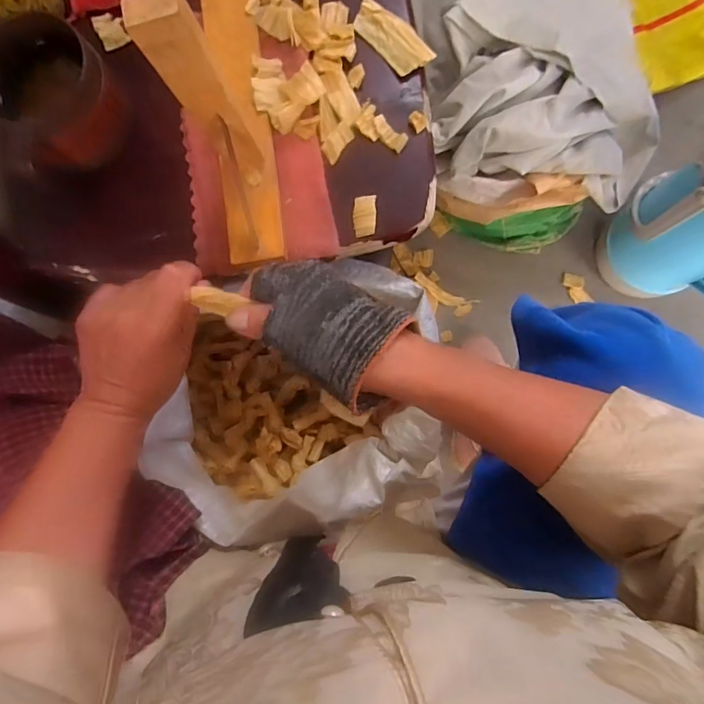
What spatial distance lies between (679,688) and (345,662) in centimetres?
11.8

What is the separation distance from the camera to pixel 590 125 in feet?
2.156

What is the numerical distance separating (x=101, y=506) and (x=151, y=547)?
10.4cm

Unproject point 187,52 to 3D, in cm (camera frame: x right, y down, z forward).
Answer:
(-9.4, -17.0, 26.5)

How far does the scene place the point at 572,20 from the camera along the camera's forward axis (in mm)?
617

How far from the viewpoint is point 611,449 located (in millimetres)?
264

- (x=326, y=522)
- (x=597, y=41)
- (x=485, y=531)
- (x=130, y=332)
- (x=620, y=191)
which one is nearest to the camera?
(x=130, y=332)

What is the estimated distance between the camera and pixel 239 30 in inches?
16.04

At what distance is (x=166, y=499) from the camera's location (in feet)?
1.372

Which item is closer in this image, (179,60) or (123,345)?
(179,60)

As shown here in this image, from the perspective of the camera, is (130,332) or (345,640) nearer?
(345,640)

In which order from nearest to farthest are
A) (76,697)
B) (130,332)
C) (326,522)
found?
(76,697)
(130,332)
(326,522)

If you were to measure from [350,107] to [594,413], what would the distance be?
0.318m

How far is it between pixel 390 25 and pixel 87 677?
1.753 feet

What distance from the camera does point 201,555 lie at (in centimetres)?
43.1

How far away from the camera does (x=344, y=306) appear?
0.884 feet

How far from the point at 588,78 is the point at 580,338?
477 mm

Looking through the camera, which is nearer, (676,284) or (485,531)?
(485,531)

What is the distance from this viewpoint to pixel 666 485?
248 millimetres

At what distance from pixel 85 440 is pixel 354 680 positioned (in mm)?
247

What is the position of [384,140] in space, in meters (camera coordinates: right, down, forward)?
(0.028, -0.185, 0.410)

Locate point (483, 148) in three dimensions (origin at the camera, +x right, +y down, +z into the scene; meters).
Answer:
(0.179, -0.278, 0.648)

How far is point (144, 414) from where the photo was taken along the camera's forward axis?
34.1cm
